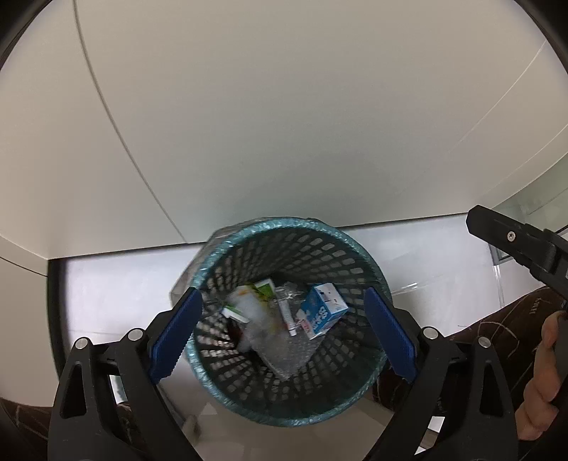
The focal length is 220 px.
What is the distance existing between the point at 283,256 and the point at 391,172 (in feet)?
0.745

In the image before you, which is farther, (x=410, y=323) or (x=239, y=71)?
(x=239, y=71)

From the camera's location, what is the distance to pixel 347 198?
0.338 metres

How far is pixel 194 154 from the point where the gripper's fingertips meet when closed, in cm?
14.6

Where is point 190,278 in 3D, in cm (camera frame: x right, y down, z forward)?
(-10.8, 5.4, 23.8)

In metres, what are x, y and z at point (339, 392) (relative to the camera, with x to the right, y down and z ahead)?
(0.083, 0.229, 0.246)

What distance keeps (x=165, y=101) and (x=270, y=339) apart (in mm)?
426

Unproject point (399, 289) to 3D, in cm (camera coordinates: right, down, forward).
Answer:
(34.9, 16.7, 57.0)

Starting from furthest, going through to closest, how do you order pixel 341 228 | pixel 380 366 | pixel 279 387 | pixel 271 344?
1. pixel 341 228
2. pixel 271 344
3. pixel 279 387
4. pixel 380 366

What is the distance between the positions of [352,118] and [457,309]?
0.829 m

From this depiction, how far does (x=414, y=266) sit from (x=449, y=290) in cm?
21.4

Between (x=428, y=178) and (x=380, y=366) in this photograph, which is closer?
(x=380, y=366)

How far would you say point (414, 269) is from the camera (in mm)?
603

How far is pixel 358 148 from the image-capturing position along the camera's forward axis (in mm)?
217

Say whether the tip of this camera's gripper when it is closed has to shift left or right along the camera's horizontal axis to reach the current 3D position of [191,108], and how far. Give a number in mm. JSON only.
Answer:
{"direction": "left", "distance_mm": 67}

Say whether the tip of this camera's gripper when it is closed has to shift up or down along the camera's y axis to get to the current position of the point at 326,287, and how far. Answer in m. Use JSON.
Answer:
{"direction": "down", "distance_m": 0.062}

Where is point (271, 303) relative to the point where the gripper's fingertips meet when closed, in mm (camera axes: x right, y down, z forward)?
(-23, 113, 311)

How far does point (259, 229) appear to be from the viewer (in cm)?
27.6

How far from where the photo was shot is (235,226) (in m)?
0.276

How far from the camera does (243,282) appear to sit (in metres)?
0.425

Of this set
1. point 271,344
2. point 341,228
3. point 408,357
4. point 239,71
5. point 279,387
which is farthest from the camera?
point 341,228

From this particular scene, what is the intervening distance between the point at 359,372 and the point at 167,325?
298mm

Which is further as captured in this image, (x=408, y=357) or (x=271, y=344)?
(x=271, y=344)

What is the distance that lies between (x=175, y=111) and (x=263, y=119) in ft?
0.234

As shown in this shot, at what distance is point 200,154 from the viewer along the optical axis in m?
0.186

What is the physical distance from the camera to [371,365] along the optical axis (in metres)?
0.254

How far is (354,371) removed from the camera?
0.270 meters
